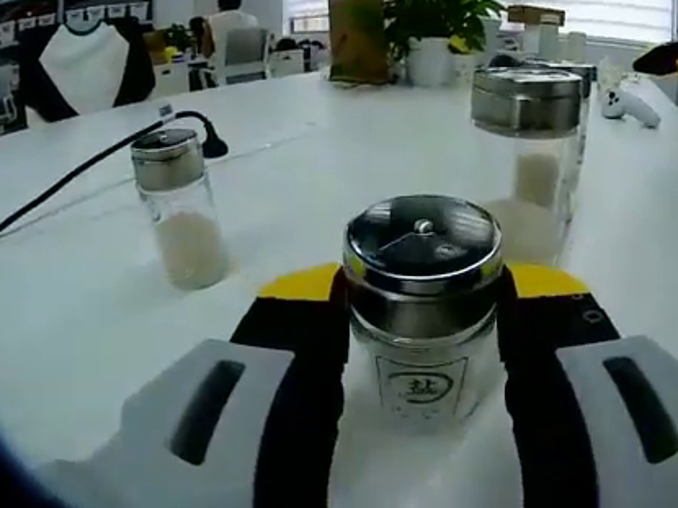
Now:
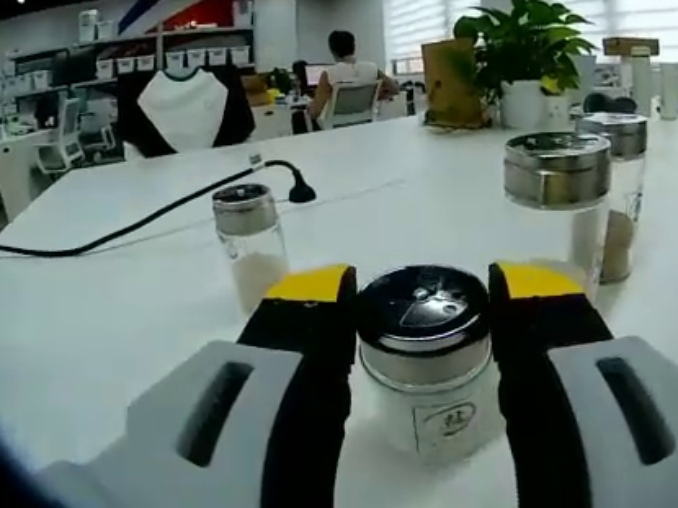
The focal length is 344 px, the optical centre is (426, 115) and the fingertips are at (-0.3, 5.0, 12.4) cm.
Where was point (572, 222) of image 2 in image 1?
[541, 153]
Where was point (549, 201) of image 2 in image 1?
[523, 127]
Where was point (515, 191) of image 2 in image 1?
[485, 118]
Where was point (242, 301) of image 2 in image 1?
[168, 270]
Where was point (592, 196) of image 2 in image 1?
[565, 126]
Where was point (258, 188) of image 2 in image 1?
[182, 132]
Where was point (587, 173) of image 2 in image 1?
[561, 101]
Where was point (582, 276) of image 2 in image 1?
[546, 213]
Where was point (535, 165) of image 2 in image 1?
[510, 90]
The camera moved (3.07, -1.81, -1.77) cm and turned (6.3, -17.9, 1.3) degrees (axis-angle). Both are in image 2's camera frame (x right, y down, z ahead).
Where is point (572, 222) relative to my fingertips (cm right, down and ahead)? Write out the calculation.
Same point in image 1: (541, 153)
Lens distortion: significant, but it mostly cancels in the depth
Without the rotation = (541, 153) rotated by (-6.3, 17.9, -1.3) degrees = (685, 198)
Disparity in x = 685 - 572 = 113 px
Pixels from centre = 685 - 426 = 259 px
Depth = (focal length * move right - pixels from centre * move ahead) / disparity = (344 * 3.07 - 259 * (-1.77)) / 113 = (1056.08 - (-458.43)) / 113 = 1514.51 / 113 = 13.4 cm
Right of the camera: about 6.4 cm
Down from the camera: about 4.7 cm
Offset = (right, down, depth) - fingertips = (6.4, 4.7, 13.4) - (-0.3, 5.0, 12.4) = (6.7, -0.3, 1.0) cm
Would the fingertips close on that exact spot? no
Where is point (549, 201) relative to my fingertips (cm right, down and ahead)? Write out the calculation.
Same point in image 1: (523, 127)
Lens distortion: small
Without the rotation = (523, 127) rotated by (-6.3, 17.9, -1.3) degrees = (658, 166)
Disparity in x = 658 - 549 = 109 px
Pixels from centre = 658 - 426 = 232 px
Depth = (focal length * move right - pixels from centre * move ahead) / disparity = (344 * 3.07 - 232 * (-1.77)) / 109 = (1056.08 - (-410.64)) / 109 = 1466.72 / 109 = 13.5 cm
Right of the camera: about 5.2 cm
Down from the camera: about 3.6 cm
Offset = (right, down, depth) - fingertips = (5.2, 3.6, 13.5) - (-0.3, 5.0, 12.4) = (5.5, -1.4, 1.1) cm
Would the fingertips close on that exact spot? no
